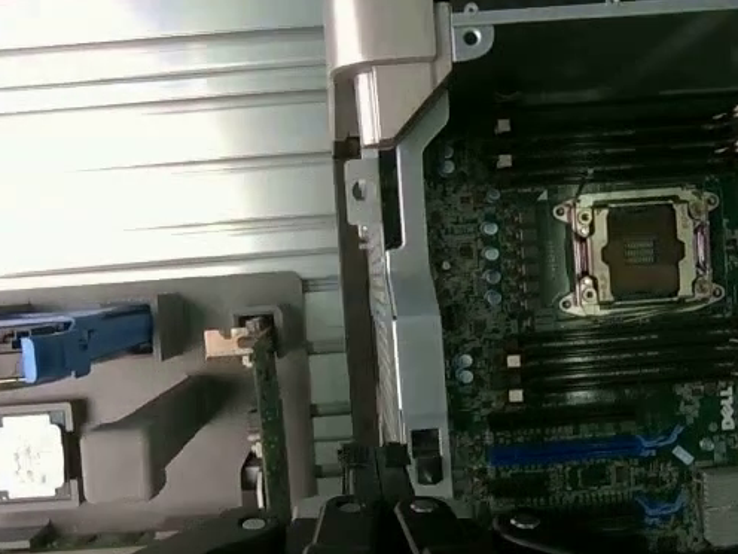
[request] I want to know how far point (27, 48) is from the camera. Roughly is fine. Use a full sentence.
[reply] Judging by eye, point (27, 48) is 364 millimetres from the camera.
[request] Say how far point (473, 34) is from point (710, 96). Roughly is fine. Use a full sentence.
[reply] The actual distance between point (473, 34) and point (710, 96) is close to 227 millimetres.
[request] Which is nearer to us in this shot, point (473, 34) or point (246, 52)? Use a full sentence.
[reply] Between point (473, 34) and point (246, 52), the lens is nearest to point (473, 34).
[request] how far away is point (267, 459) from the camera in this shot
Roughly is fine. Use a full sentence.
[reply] The estimated depth of point (267, 459) from the camera is 293 millimetres.
